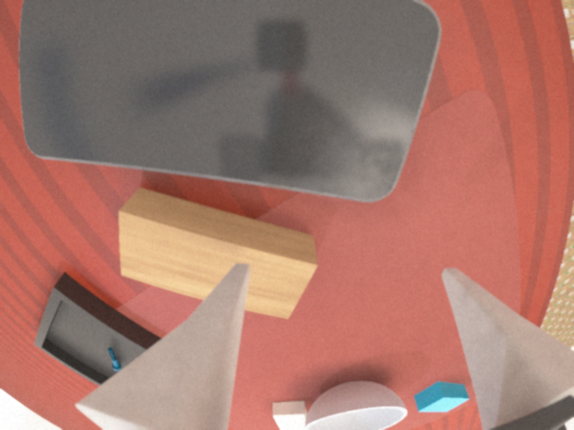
Of the two, the block seen at column 210, row 248 and the bowl seen at column 353, row 401, the farther is the bowl.
Of the two, the tray seen at column 86, row 338 and pixel column 373, row 210, the farther is the tray seen at column 86, row 338.
Of the two, pixel column 447, row 317 and the phone seen at column 230, row 88, the farther is pixel column 447, row 317.
Of the two, pixel column 48, row 292 and the bolt seen at column 116, row 363, the farther is the bolt seen at column 116, row 363.
Of the two, pixel column 332, row 271 and pixel column 257, row 335, the farther is pixel column 257, row 335.
The range from the camera to pixel column 10, row 249 is 125 millimeters.
The depth at pixel column 225, row 253 is 100 millimeters.
Between the phone seen at column 230, row 88 and the tray seen at column 86, row 338, the distance is 203 millimeters.
